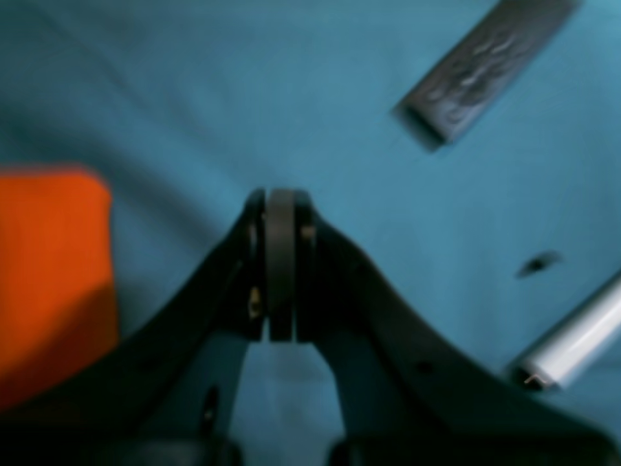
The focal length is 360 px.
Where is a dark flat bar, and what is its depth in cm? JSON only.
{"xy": [481, 65], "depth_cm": 22.1}
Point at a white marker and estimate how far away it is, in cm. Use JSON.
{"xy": [591, 323], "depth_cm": 21.0}
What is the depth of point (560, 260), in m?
0.22
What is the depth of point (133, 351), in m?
0.06
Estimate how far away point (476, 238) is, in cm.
21.7
